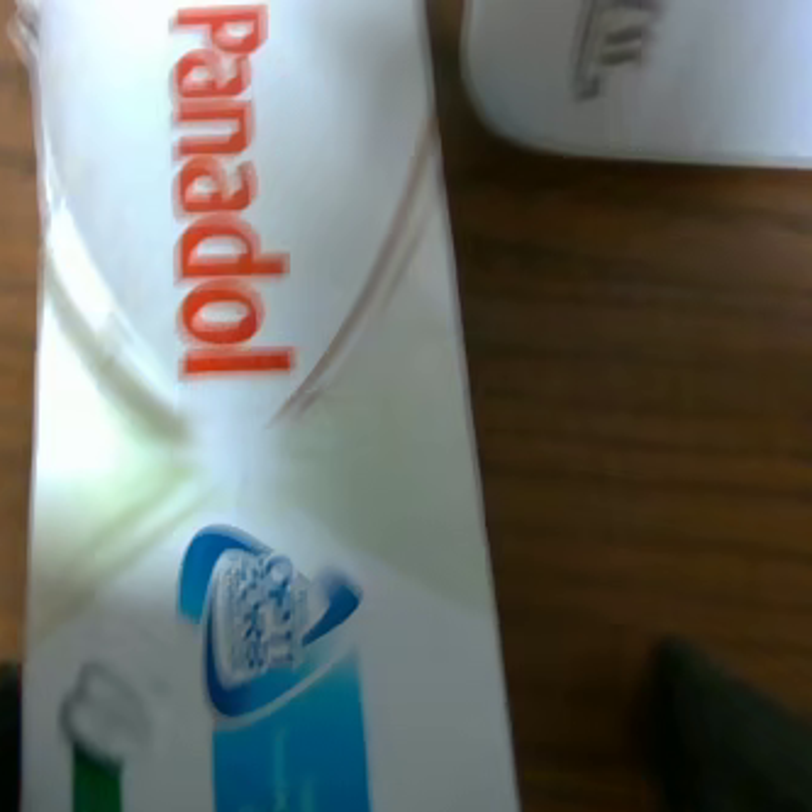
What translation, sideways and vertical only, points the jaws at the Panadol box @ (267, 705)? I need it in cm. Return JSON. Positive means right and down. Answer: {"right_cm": -0.5, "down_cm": -1.9}
